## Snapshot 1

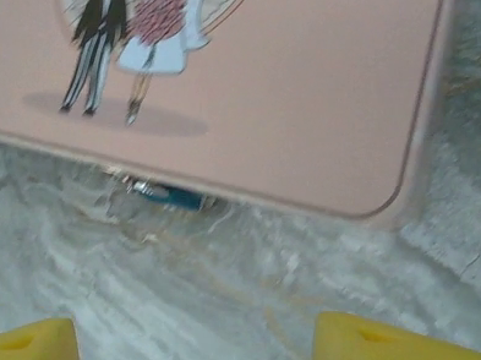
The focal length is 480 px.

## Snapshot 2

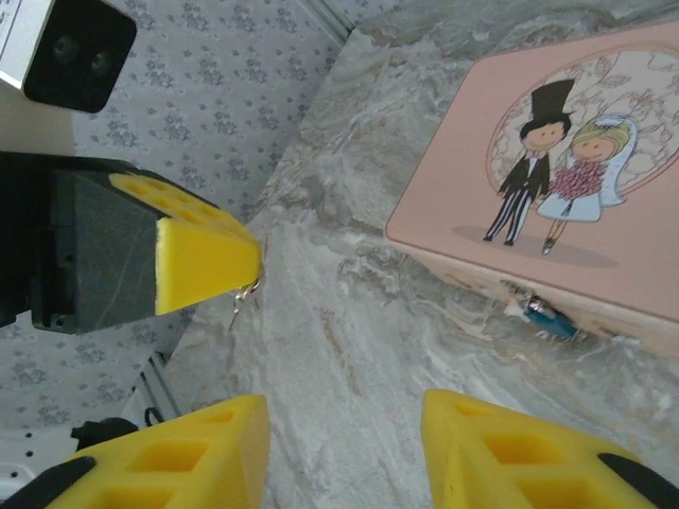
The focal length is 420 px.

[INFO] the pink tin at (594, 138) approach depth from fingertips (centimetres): 17.8
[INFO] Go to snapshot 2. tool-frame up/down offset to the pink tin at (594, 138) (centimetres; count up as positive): 2.8
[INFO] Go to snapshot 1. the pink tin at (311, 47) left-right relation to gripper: right
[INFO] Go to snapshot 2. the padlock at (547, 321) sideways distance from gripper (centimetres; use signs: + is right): 12.7
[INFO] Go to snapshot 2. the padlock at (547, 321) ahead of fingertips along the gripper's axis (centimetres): 14.4
